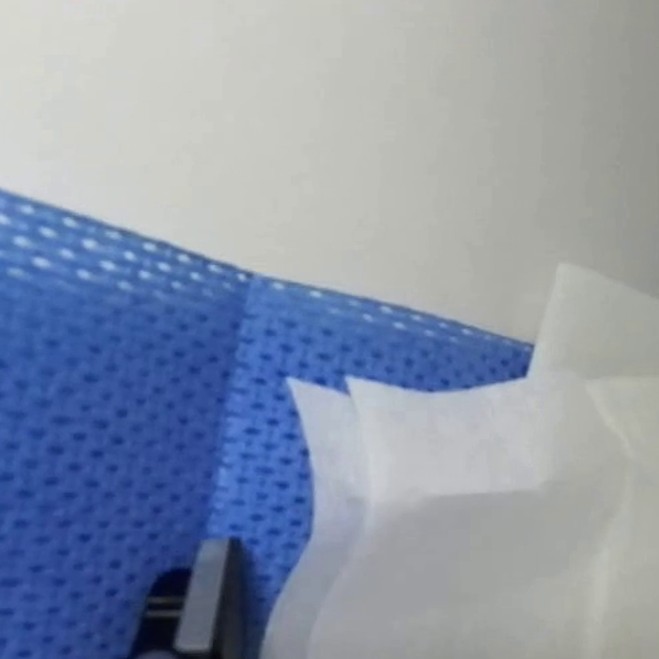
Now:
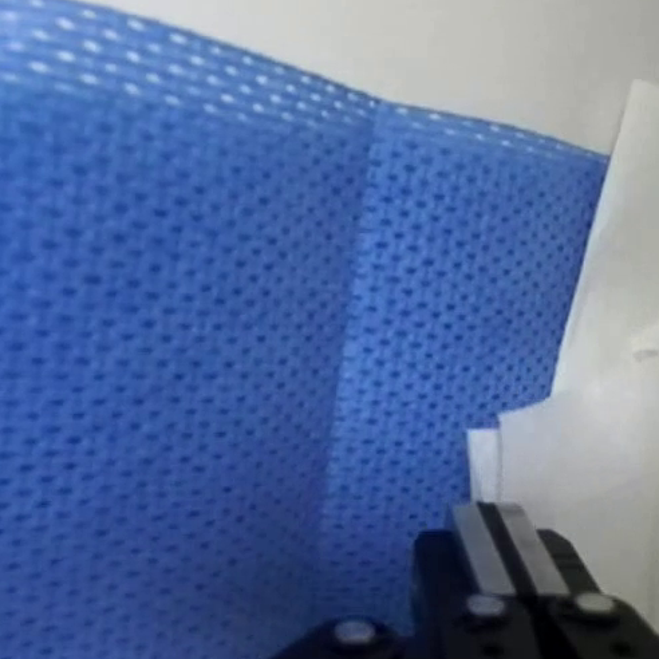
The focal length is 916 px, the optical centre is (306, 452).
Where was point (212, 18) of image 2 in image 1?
[26, 173]
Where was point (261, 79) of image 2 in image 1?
[89, 243]
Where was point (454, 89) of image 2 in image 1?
[336, 264]
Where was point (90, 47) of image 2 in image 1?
out of view
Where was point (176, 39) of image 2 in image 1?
out of view
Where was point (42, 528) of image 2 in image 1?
out of view
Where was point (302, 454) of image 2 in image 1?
out of view
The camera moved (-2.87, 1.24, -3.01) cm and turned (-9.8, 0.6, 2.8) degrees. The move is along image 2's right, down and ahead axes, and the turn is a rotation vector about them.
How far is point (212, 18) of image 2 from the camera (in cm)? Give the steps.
In image 1: (26, 173)
Lens distortion: small
Corrected for the turn = (26, 173) rotated by (9.8, -0.6, -2.8) degrees = (-23, 5)
Disparity in x = -23 - 212 = -235 px
Pixels from centre = -23 - 306 = -329 px
Depth = (focal length * move right - pixels from centre * move ahead) / disparity = (916 * (-2.87) - (-329) * (-3.01)) / (-235) = (-2628.92 - 990.29) / (-235) = -3619.21 / (-235) = 15.4 cm
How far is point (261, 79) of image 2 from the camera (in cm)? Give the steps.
In image 1: (89, 243)
Lens distortion: small
Corrected for the turn = (89, 243) rotated by (9.8, -0.6, -2.8) degrees = (52, 81)
Disparity in x = 52 - 261 = -209 px
Pixels from centre = 52 - 306 = -254 px
Depth = (focal length * move right - pixels from centre * move ahead) / disparity = (916 * (-2.87) - (-254) * (-3.01)) / (-209) = (-2628.92 - 764.54) / (-209) = -3393.46 / (-209) = 16.2 cm
